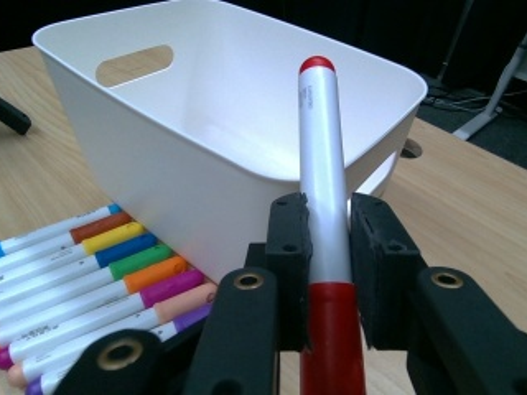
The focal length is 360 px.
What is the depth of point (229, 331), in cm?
5.4
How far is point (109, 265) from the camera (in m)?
0.276
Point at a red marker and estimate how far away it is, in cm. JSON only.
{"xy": [330, 362], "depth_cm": 8.0}
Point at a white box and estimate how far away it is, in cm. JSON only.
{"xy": [150, 132], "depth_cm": 19.9}
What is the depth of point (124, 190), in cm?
28.3
